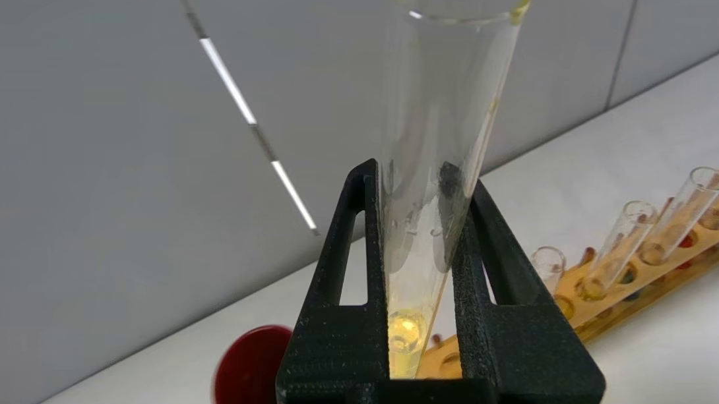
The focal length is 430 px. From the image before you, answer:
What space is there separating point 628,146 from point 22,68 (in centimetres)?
57.3

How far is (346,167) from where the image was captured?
0.43 meters

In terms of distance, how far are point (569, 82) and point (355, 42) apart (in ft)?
0.90

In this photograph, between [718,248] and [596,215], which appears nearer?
[718,248]

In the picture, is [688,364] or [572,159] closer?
[688,364]

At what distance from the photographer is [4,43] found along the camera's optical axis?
254 millimetres

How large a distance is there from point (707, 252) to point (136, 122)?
1.655 ft

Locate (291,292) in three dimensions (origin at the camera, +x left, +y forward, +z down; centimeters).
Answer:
(7.5, 48.5, 10.2)

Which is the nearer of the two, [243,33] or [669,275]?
[243,33]

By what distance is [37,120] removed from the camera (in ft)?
0.95

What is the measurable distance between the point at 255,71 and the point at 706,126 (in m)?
0.51

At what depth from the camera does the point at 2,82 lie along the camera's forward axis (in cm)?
26.7

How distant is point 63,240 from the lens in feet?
1.19

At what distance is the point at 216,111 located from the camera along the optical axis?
334 mm

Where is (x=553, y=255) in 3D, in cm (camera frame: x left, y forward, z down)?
(-19.9, 43.1, 5.5)

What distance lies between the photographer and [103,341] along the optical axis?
1.533 ft

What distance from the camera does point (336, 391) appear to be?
0.223 feet

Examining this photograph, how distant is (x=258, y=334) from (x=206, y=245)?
0.377 ft

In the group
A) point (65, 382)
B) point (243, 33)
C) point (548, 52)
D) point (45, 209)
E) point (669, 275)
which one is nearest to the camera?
point (243, 33)

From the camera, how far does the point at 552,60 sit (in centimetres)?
43.1

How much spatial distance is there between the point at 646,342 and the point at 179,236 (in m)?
0.43

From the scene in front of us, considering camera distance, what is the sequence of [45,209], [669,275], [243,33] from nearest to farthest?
[243,33] < [45,209] < [669,275]

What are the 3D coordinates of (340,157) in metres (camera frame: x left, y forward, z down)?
(0.018, 0.416, -0.044)
